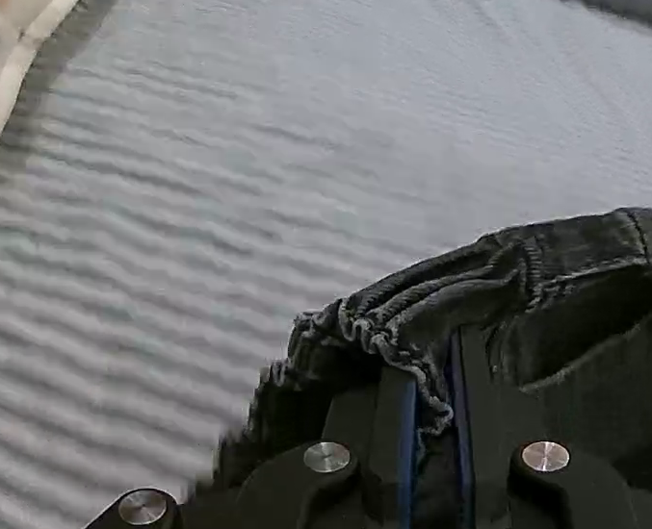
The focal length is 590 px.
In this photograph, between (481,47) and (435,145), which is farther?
(481,47)

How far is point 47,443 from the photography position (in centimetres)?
23.6

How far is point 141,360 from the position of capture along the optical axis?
276mm

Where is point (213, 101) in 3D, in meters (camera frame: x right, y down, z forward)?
(-0.089, -0.121, 0.435)

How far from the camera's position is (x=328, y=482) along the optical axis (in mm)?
74

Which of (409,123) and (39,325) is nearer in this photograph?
(39,325)

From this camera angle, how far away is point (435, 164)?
43.7 cm

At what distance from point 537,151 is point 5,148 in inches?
16.65

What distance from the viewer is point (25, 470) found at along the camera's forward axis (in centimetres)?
22.5

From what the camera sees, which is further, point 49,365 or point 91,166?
point 91,166

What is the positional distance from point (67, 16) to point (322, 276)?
36.5cm

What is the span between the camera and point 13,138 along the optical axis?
1.170ft

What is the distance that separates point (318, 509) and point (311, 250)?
11.03 inches

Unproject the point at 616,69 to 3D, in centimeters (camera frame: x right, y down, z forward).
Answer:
(38.3, -25.5, 68.6)

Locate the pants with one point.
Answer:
(630, 295)

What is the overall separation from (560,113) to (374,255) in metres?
0.31

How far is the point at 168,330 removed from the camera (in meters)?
0.29

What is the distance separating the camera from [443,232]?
1.264ft
